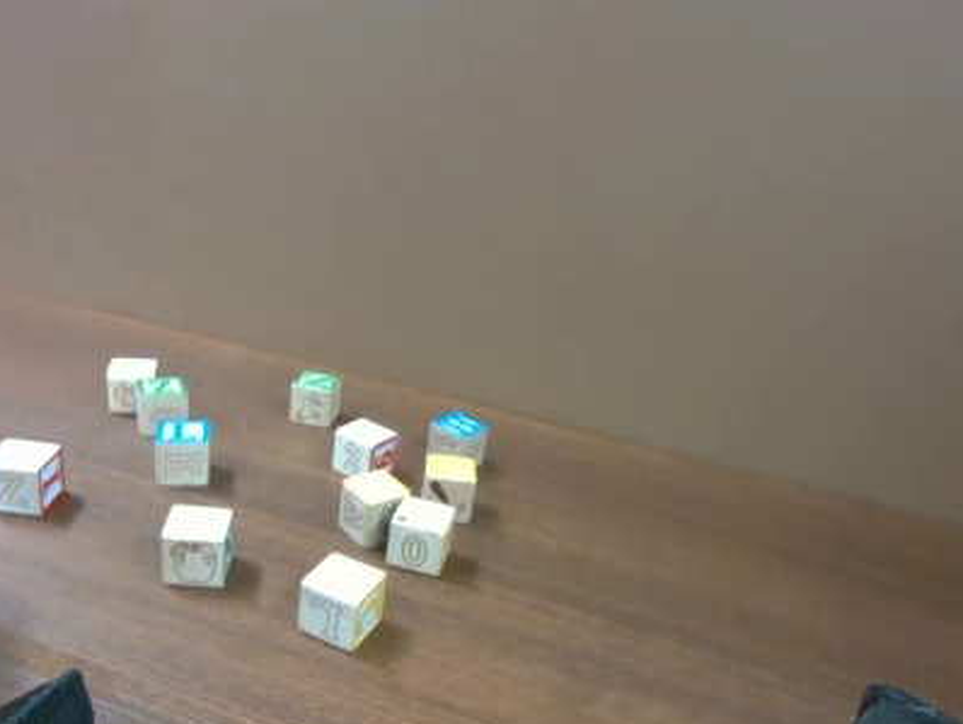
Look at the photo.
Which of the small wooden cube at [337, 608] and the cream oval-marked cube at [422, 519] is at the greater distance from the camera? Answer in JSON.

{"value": "cream oval-marked cube"}

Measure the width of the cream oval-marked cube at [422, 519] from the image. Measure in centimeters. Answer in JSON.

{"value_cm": 3.3}

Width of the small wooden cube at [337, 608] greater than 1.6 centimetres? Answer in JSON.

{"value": true}

